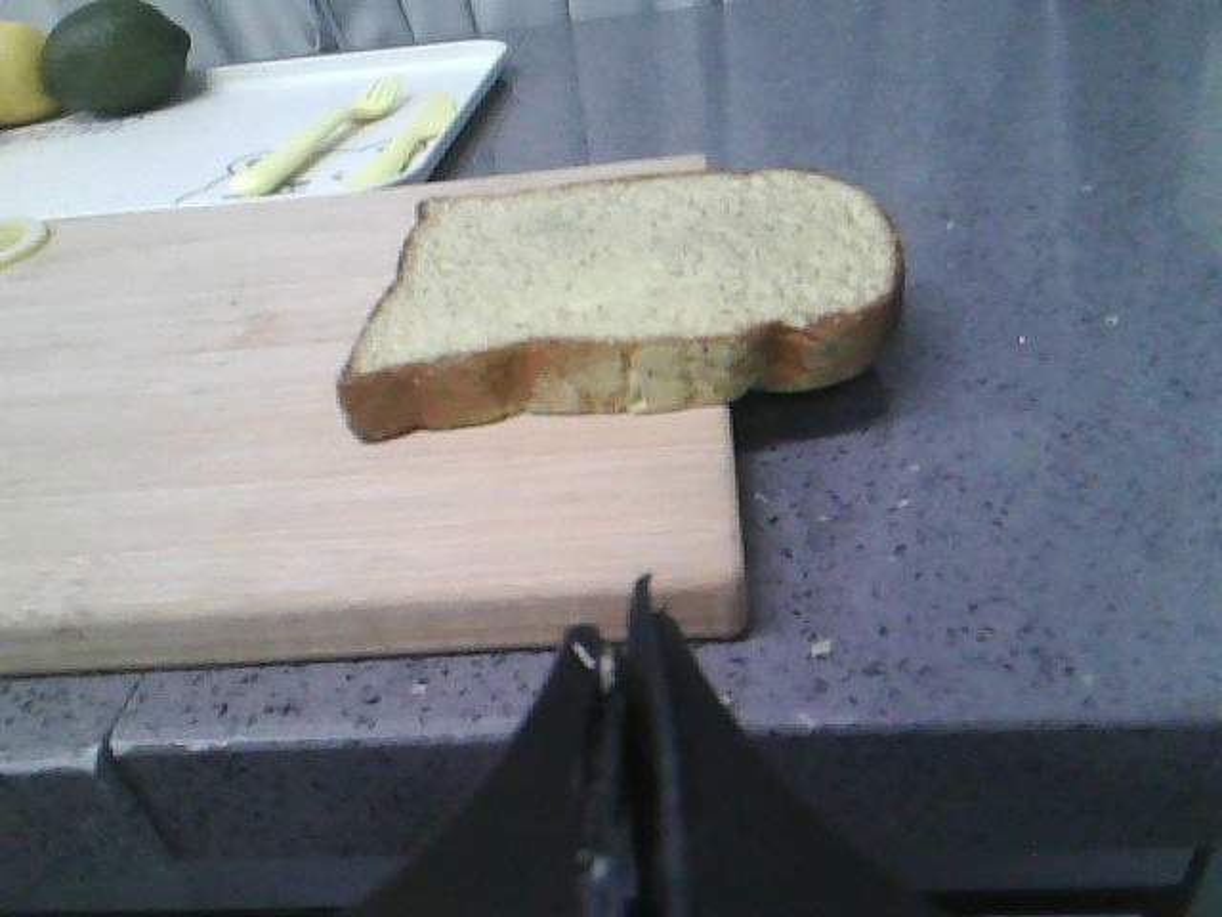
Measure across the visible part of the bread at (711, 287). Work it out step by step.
Physical size: about 13.8 cm
Edges: (367, 322), (901, 268)
Size in the image = sqrt((901 - 367)^2 + (322 - 268)^2) = 537 px
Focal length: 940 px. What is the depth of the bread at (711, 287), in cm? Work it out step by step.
Distance from the camera = focal length * physical size / size in the image = 940 * 13.8 / 537 = 24.2 cm
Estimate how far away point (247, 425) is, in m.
0.246
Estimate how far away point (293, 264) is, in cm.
33.2
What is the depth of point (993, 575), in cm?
19.3
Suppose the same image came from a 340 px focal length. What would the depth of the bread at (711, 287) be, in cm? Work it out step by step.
Distance from the camera = focal length * physical size / size in the image = 340 * 13.8 / 537 = 8.7 cm
